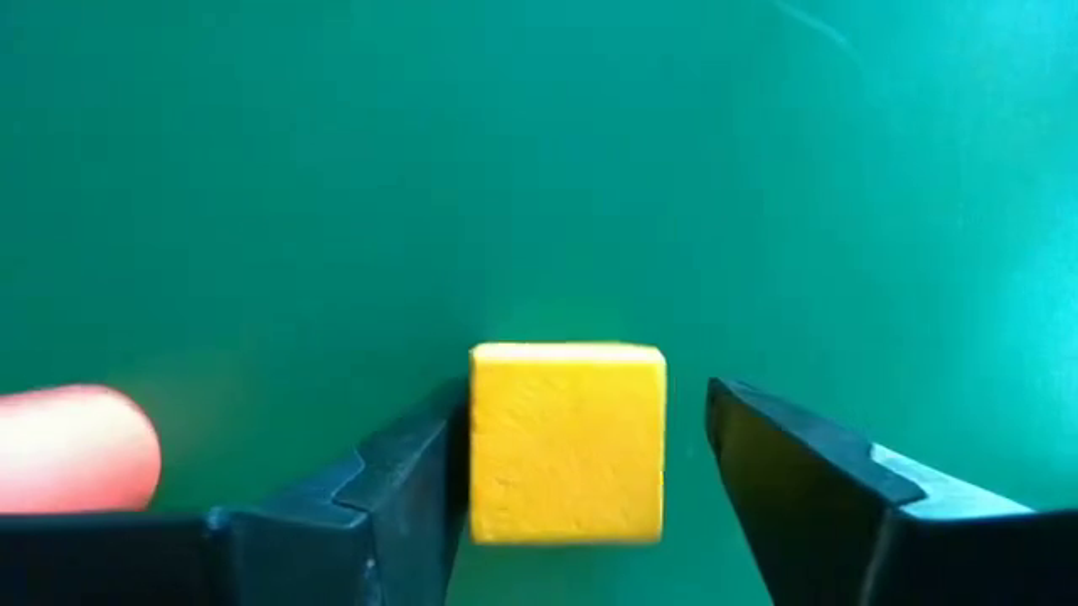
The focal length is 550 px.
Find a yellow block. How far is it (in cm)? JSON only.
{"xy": [566, 396], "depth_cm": 8.0}
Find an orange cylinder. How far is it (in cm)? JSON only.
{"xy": [80, 446], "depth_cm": 8.9}
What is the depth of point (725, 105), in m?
0.117
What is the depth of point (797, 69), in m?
0.118
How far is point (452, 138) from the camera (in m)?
0.112
